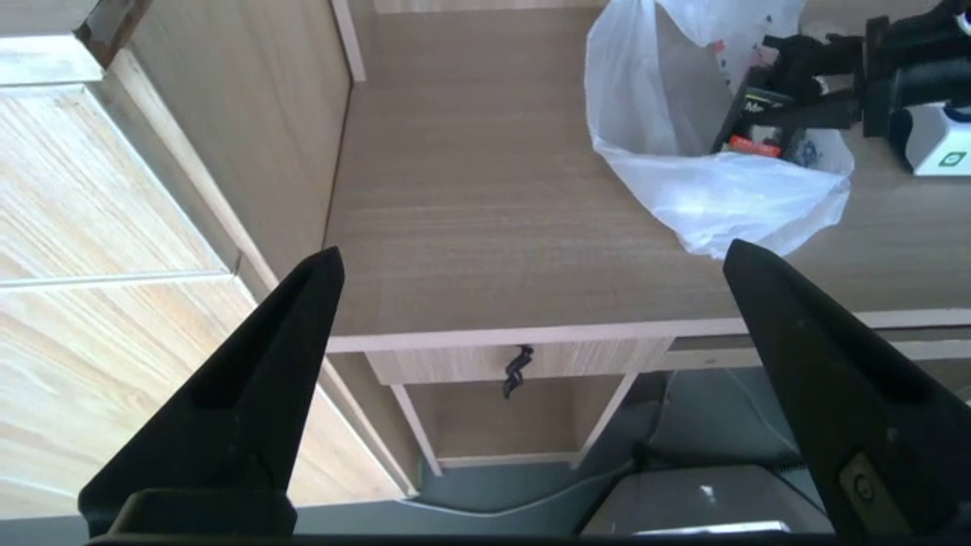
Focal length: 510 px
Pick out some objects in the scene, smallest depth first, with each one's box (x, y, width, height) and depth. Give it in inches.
1. wooden drawer: [0, 85, 226, 197]; 9.5 in
2. wooden drawer: [0, 275, 417, 245]; 15.7 in
3. wooden drawer: [367, 338, 304, 47]; 19.7 in
4. white plastic bag: [584, 0, 269, 258]; 22.0 in

